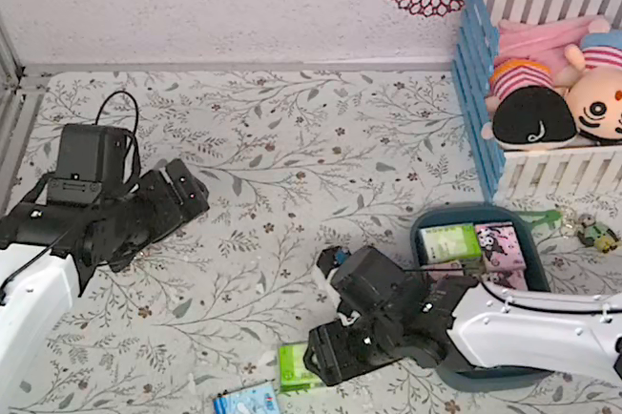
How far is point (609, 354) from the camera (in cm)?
50.6
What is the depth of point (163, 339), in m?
0.93
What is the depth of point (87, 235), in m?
0.59
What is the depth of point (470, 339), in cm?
62.6
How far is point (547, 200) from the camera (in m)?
1.06
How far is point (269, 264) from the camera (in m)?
1.00
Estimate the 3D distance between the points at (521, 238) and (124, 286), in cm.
54.5
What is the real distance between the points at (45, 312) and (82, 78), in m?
0.77
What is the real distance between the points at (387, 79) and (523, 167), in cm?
31.1
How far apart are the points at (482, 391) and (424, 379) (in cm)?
7.2
